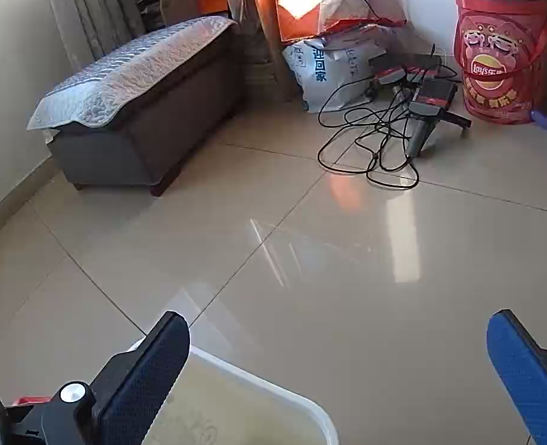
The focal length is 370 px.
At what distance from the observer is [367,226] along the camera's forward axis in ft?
2.343

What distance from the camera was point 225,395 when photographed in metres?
0.364

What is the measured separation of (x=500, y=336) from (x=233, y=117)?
1.307 metres

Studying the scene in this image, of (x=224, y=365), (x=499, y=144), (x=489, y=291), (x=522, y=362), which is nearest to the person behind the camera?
(x=522, y=362)

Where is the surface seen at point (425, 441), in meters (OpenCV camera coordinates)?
(0.189, 0.297, 0.399)

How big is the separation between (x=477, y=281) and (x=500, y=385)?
0.190 m

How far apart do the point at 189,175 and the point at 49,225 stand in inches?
24.38

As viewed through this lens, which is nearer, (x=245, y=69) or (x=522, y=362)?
(x=522, y=362)

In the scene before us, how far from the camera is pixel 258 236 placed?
796 mm

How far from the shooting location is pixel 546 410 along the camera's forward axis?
0.194 feet

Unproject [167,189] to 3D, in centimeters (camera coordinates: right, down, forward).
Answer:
(-32.2, -9.6, 107.3)

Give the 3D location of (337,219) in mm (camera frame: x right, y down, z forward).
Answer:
(133, -6, 757)

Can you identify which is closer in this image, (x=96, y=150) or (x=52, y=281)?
(x=52, y=281)

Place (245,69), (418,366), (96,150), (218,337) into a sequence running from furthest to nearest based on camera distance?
(245,69) → (96,150) → (218,337) → (418,366)

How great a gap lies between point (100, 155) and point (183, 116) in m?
0.287

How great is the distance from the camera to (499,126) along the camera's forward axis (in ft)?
2.691

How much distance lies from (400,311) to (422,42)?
93.2cm

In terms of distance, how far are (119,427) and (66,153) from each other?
129.5 cm

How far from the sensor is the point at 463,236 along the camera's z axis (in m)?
0.618

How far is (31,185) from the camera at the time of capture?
1.489 metres

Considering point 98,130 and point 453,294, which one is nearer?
point 453,294

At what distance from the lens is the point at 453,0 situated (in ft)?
2.884

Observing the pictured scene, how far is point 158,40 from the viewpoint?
1016mm
